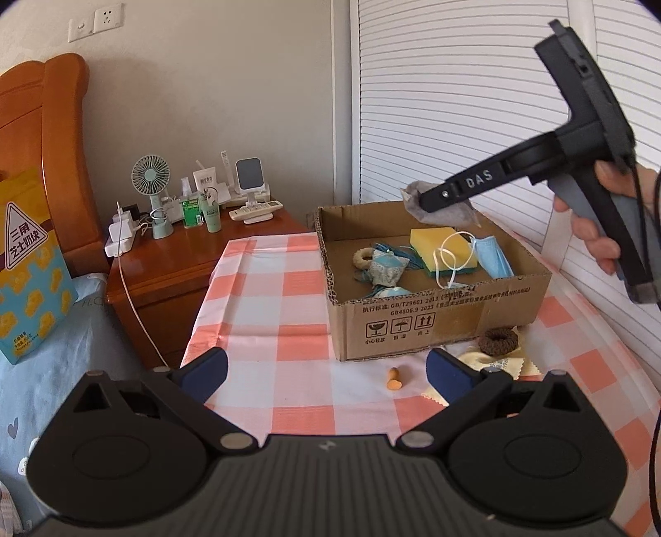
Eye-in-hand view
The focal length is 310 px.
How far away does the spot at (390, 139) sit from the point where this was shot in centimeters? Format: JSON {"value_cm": 84.5}
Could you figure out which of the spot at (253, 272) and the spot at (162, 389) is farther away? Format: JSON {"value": "spot at (253, 272)"}
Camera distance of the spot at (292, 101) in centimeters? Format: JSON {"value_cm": 88.1}
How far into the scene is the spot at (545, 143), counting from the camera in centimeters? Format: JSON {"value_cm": 12.8}
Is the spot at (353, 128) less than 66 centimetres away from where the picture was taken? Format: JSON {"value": false}
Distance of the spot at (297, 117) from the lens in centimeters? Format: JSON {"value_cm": 91.7}
